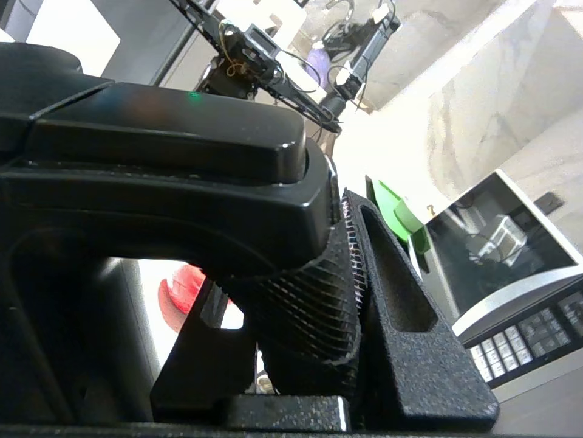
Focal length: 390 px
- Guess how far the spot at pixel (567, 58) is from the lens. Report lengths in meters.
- about 1.267 m
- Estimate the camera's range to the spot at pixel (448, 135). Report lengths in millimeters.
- about 1438 mm
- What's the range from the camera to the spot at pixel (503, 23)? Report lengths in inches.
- about 50.3 in
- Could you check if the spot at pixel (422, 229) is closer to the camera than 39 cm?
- no
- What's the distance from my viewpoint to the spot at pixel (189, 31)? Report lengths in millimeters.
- about 1406 mm
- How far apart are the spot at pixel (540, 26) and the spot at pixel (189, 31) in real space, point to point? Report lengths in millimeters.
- about 1156 mm
